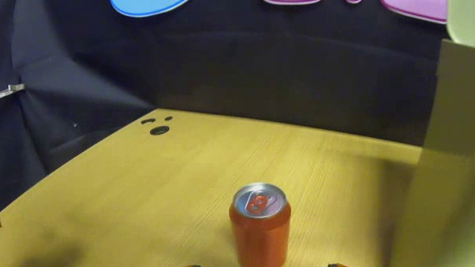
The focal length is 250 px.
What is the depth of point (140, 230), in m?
0.339
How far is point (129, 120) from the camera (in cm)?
75.2
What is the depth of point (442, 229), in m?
0.152
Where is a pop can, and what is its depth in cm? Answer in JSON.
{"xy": [259, 228], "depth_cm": 22.8}
